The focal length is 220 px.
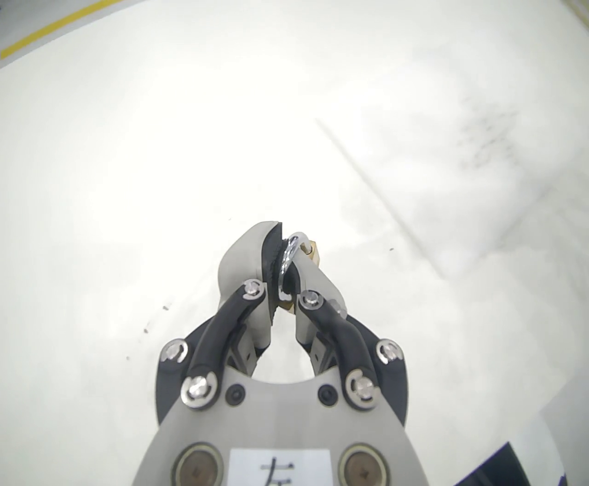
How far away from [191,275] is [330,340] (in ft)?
0.469

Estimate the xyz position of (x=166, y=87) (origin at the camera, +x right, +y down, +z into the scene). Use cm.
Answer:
(-11.8, -15.4, 20.8)

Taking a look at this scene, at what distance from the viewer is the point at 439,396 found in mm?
181

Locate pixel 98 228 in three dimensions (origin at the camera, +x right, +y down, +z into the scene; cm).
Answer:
(-16.4, -1.3, 18.5)

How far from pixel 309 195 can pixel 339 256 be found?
60mm

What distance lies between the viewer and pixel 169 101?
20.6 cm

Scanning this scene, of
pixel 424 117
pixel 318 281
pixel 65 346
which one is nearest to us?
pixel 318 281

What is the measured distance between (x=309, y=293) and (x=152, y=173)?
0.626ft

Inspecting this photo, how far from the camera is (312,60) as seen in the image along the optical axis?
22.2cm

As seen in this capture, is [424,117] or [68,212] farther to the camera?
[424,117]

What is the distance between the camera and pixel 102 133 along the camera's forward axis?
198 mm

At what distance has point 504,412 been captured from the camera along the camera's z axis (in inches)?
7.15

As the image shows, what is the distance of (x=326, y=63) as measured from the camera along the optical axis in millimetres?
222

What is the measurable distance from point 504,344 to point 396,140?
218mm

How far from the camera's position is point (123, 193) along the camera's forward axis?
0.191 m

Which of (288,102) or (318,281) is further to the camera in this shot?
(288,102)

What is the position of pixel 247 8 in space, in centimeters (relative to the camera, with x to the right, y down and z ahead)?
(-4.2, -26.4, 22.9)

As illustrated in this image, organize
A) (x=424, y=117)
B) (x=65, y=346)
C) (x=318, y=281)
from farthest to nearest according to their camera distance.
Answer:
(x=424, y=117) → (x=65, y=346) → (x=318, y=281)

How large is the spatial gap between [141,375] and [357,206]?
0.760 ft

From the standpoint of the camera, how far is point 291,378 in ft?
0.581

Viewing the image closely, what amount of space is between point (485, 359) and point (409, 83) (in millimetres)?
282

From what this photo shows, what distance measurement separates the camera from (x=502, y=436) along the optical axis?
17.9cm
